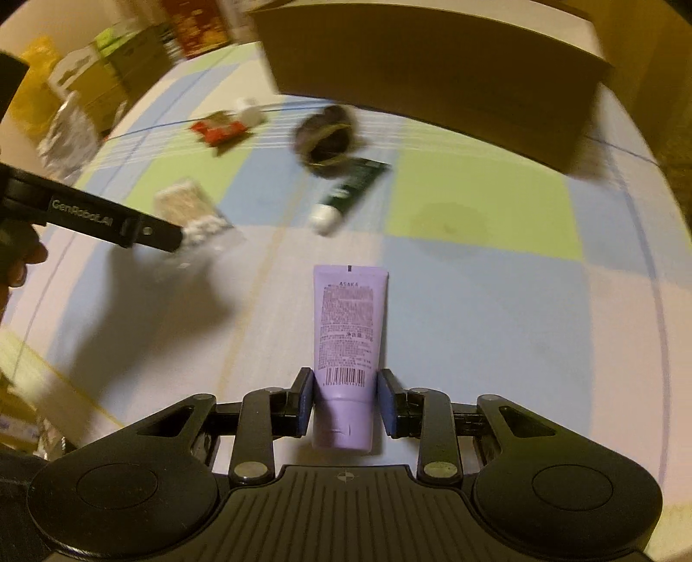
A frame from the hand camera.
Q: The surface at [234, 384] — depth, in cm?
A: 18.2 centimetres
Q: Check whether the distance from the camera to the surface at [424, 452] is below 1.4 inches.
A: nope
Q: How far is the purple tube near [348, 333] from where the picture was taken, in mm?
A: 153 millimetres
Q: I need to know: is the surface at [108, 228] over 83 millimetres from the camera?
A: yep
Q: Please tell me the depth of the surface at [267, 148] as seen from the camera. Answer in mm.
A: 285 millimetres
